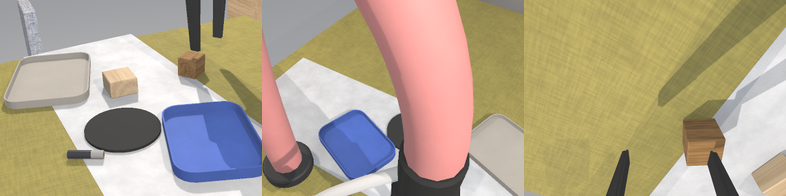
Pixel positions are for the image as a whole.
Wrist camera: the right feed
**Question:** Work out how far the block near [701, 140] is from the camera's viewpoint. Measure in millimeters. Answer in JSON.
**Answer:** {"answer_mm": 142}

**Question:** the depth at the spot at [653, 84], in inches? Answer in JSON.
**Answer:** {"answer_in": 6.0}

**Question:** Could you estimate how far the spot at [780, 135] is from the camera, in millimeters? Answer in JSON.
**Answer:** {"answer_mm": 180}

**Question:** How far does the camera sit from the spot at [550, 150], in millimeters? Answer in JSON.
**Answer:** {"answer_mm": 195}

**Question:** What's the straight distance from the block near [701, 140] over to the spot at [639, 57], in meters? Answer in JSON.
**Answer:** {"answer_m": 0.090}

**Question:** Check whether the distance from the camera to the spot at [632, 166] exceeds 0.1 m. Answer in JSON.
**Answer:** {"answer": true}

